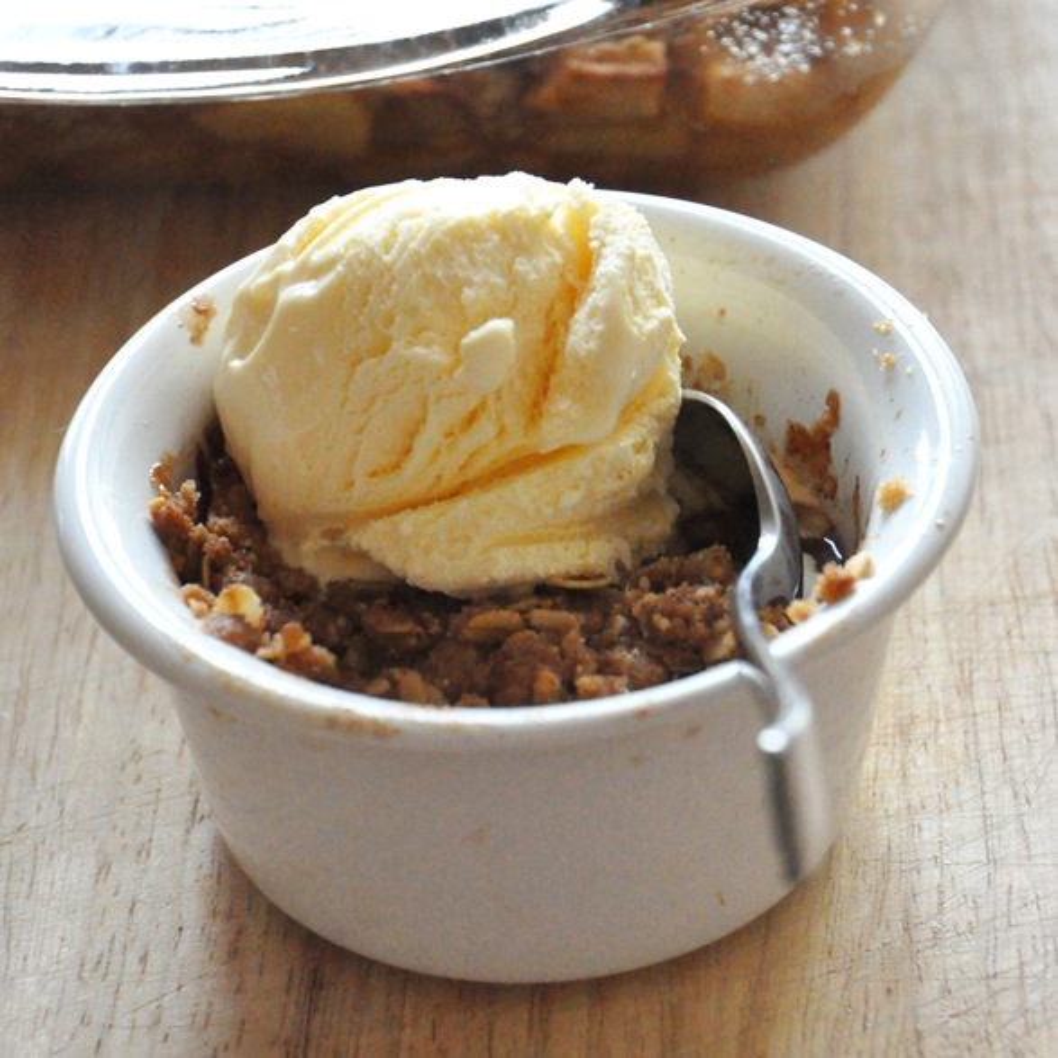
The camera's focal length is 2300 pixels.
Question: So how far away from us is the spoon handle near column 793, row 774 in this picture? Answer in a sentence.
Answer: The distance from the camera to the spoon handle near column 793, row 774 is 8.5in.

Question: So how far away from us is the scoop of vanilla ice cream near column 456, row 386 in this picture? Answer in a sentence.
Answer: The distance from the camera to the scoop of vanilla ice cream near column 456, row 386 is 9.4in.

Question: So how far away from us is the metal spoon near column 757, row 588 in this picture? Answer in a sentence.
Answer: The distance from the camera to the metal spoon near column 757, row 588 is 9.2in.

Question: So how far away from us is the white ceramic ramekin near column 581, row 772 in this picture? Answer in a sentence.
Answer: The distance from the camera to the white ceramic ramekin near column 581, row 772 is 8.5in.

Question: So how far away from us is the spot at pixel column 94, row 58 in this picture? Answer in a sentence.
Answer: The distance from the camera to the spot at pixel column 94, row 58 is 12.5in.

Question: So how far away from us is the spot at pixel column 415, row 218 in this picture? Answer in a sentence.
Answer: The distance from the camera to the spot at pixel column 415, row 218 is 9.5in.

